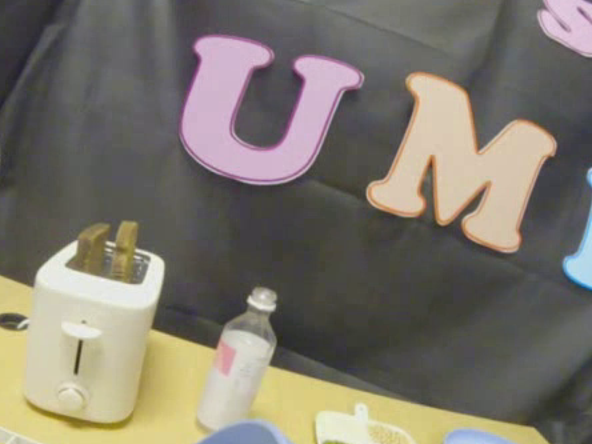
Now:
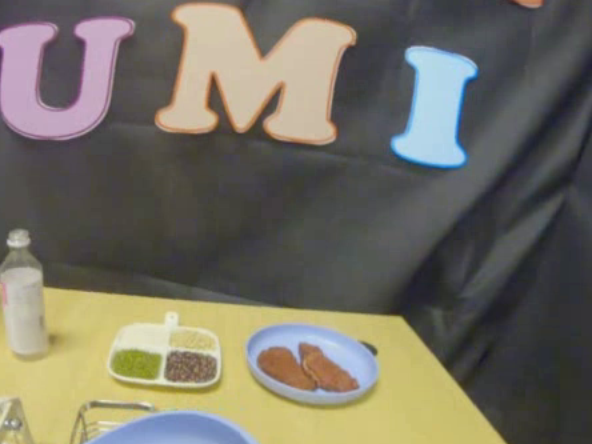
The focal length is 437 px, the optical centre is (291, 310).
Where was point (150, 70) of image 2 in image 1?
[365, 132]
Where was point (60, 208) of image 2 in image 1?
[227, 259]
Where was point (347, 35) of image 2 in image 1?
[549, 145]
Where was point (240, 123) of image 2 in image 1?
[443, 215]
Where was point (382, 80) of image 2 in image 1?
[566, 197]
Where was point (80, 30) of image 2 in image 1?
[301, 65]
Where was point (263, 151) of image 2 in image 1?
[452, 247]
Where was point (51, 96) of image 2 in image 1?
[248, 130]
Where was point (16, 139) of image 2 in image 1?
[193, 167]
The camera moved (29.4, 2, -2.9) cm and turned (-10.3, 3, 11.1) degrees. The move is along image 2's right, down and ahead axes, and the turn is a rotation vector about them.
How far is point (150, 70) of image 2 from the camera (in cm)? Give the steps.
Same point in image 1: (365, 132)
Lens distortion: too large to triangulate
Estimated depth ≈ 70.0 cm
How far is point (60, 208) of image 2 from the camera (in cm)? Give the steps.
Same point in image 1: (227, 259)
Lens distortion: too large to triangulate
Estimated depth ≈ 81.0 cm
